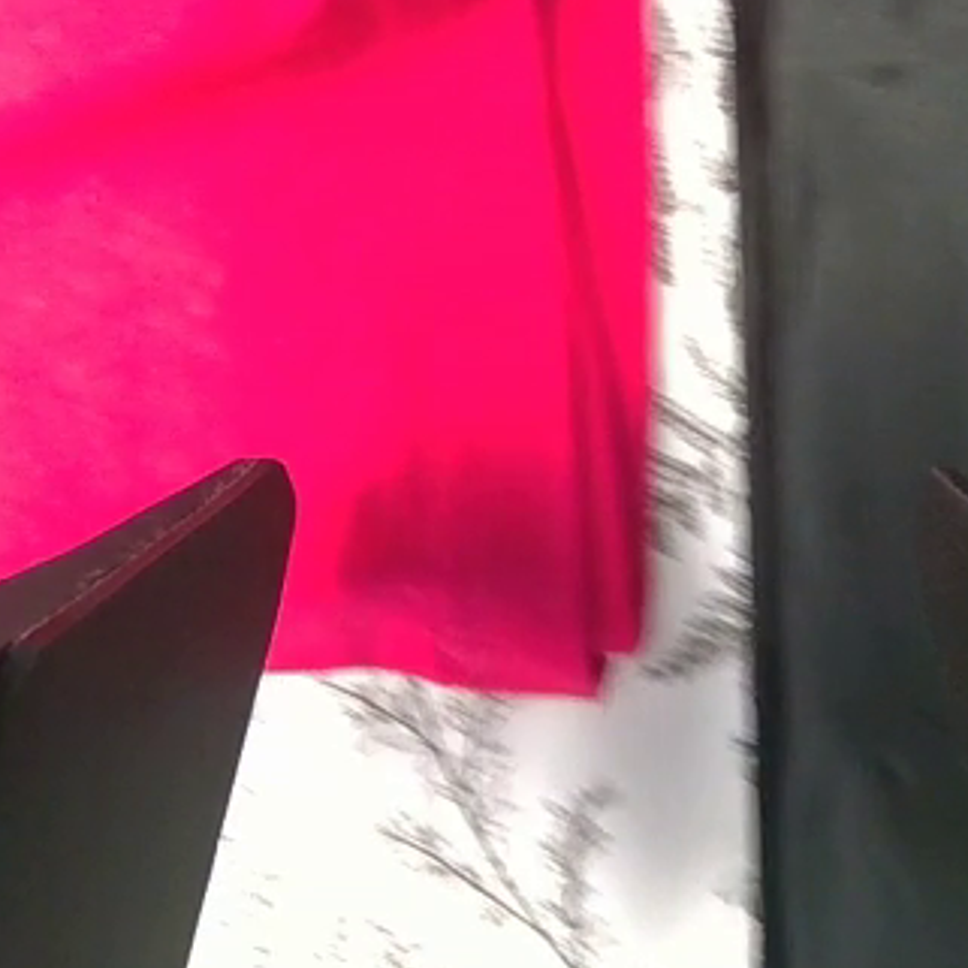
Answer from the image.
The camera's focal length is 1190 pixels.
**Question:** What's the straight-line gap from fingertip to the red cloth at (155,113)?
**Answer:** 8.0 cm

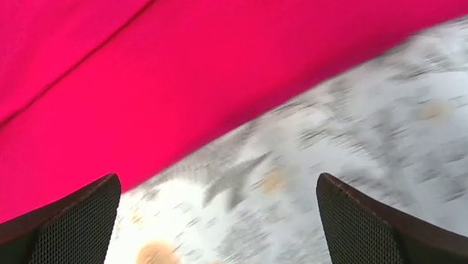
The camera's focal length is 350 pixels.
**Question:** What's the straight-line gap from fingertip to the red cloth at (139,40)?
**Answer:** 15.1 cm

